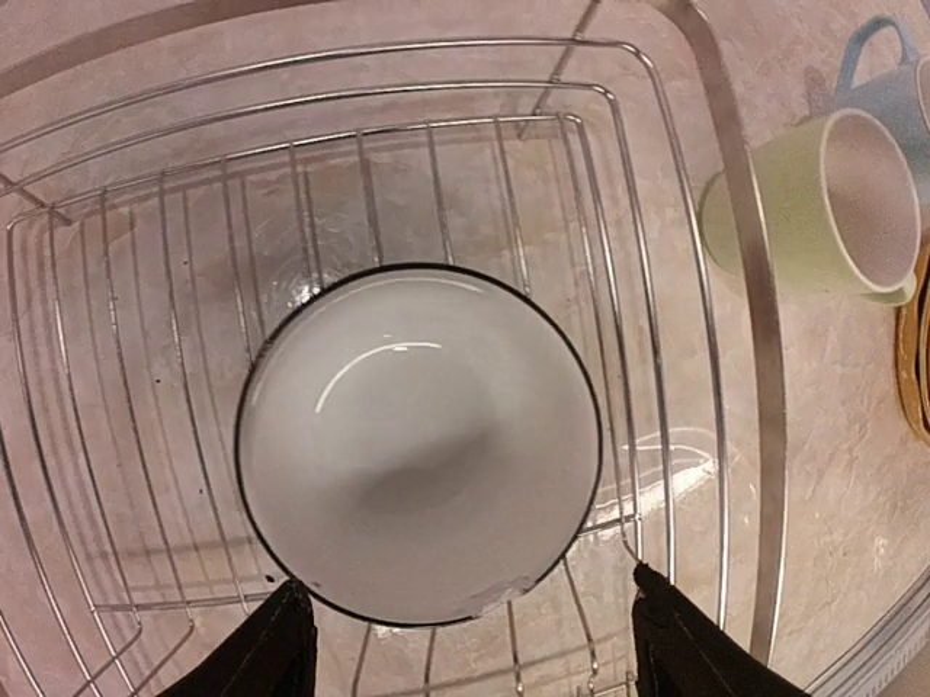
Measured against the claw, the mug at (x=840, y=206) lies right.
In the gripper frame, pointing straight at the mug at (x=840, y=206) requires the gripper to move up.
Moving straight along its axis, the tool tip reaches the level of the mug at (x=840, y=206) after 161 mm.
